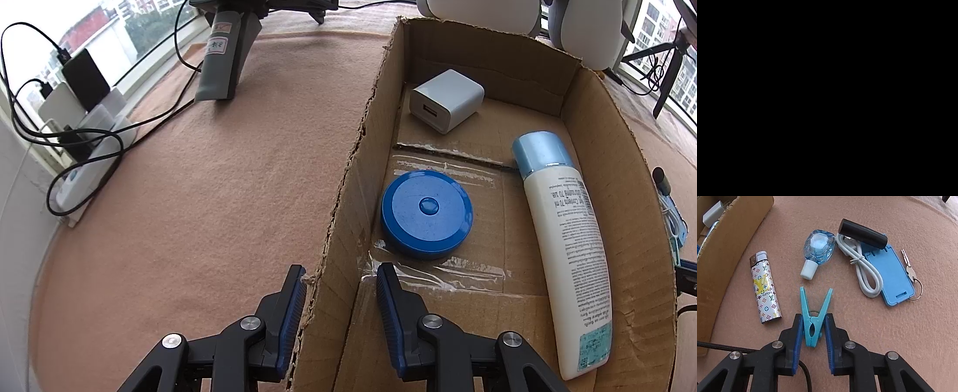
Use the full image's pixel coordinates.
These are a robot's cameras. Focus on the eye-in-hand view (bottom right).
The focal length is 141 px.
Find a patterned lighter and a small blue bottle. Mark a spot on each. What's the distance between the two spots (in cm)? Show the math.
Patterned lighter: pixel (765, 287), depth ≈ 13.9 cm
Small blue bottle: pixel (818, 250), depth ≈ 13.8 cm
Gap in the image plane ≈ 6.6 cm
Depth gap = 13.9 - 13.8 = 0.1 cm
Straight-line distance = √(gap in the image plane² + depth gap²) = √(6.6² + 0.1²) = 6.6 cm
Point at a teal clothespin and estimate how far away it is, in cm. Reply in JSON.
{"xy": [813, 319], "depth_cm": 11.4}
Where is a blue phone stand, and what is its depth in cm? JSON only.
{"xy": [890, 273], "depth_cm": 12.9}
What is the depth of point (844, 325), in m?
0.13
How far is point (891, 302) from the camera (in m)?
0.12
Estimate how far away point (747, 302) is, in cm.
14.8
